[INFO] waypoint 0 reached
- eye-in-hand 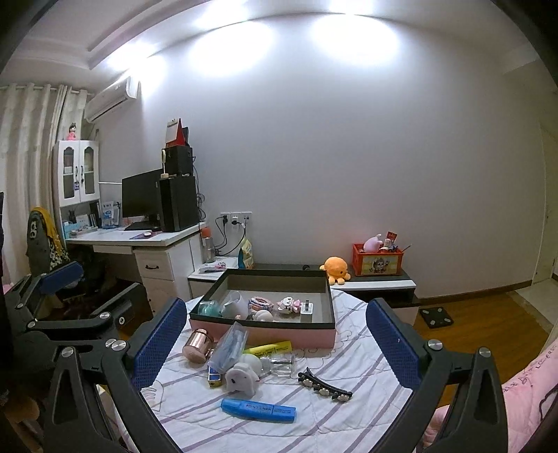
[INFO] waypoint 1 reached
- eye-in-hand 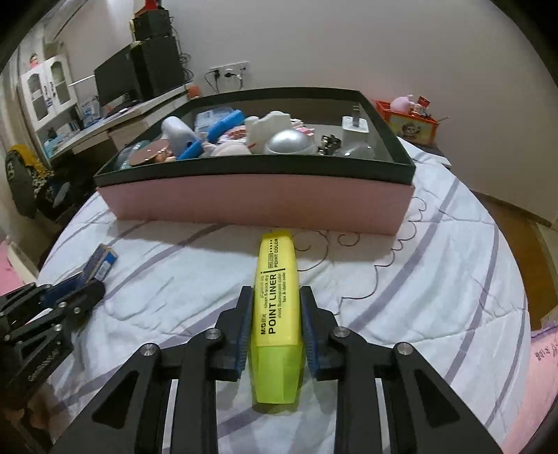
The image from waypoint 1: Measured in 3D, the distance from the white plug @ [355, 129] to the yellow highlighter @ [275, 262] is thirteen centimetres.
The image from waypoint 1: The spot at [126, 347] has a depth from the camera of ten centimetres.
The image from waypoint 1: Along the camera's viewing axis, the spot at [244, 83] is one hundred two centimetres out.
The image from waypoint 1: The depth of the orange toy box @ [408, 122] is eighty-one centimetres.
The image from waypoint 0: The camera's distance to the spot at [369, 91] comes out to one hundred fifteen centimetres.
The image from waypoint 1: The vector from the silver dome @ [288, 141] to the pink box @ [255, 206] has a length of six centimetres.
